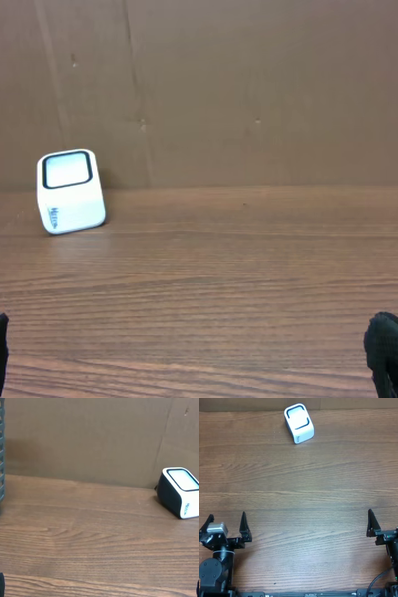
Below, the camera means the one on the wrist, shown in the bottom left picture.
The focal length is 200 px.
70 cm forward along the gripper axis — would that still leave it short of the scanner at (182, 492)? No
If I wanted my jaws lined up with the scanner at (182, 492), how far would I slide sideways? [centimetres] 20.2 cm right
